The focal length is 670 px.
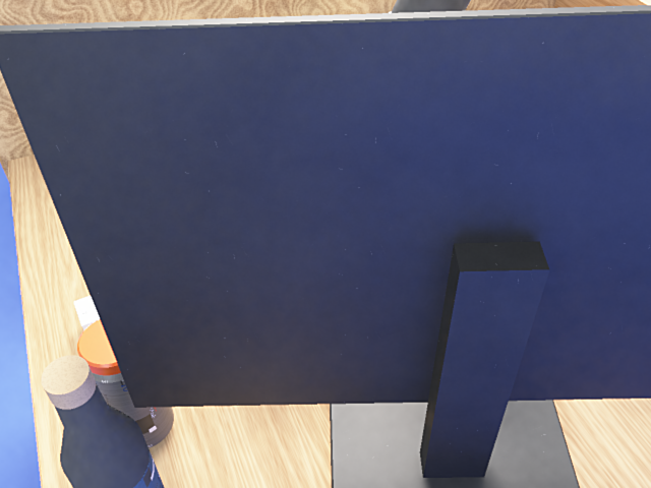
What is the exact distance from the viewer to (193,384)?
54.1 cm

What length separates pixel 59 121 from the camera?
363 mm

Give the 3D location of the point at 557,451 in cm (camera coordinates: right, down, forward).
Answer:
(21.4, 19.1, 61.8)

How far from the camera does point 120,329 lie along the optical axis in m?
0.490

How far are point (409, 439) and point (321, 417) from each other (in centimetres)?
8.8

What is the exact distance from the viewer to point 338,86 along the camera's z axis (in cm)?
35.1

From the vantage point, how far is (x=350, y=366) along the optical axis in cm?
52.6

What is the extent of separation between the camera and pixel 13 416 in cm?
136.9

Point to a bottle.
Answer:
(96,432)

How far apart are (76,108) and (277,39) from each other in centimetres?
11.7

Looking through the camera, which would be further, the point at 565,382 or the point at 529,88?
the point at 565,382

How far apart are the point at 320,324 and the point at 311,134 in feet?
0.552

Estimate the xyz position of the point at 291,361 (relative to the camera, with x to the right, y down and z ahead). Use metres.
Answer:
(-0.027, 0.092, 0.520)

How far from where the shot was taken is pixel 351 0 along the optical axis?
1.024 metres

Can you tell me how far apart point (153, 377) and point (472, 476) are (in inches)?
11.65

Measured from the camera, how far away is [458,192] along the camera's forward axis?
0.403 meters

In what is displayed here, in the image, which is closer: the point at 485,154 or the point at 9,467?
the point at 485,154

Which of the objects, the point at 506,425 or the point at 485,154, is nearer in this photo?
the point at 485,154
